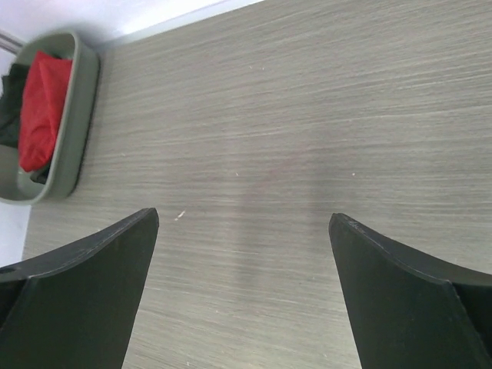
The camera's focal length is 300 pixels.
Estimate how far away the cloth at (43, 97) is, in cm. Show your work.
Actual size ≈ 21.5 cm
Endpoints: (29, 171), (52, 57)
Apparent size = √((52 - 29)² + (171 - 57)²) = 116 px
Depth = focal length · actual size / apparent size = 300 · 21.5 / 116 = 55.6 cm
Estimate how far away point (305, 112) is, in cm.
38.2
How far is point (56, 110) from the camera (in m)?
0.531
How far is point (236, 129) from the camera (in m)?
0.429
